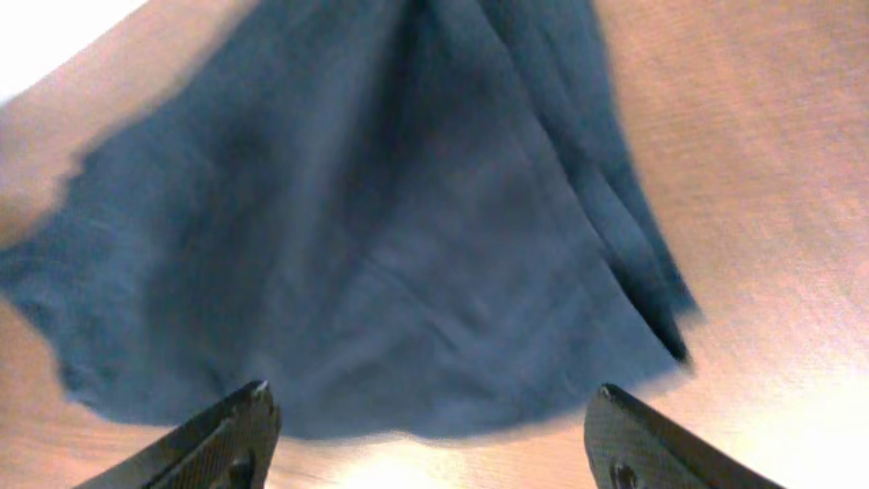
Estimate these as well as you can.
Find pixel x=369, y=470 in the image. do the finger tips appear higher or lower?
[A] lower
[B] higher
[B] higher

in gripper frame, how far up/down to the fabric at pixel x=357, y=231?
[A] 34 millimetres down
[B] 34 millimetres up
[A] 34 millimetres down

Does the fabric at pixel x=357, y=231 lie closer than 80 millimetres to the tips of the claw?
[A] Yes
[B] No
[B] No

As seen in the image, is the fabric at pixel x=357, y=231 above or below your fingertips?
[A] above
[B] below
[A] above

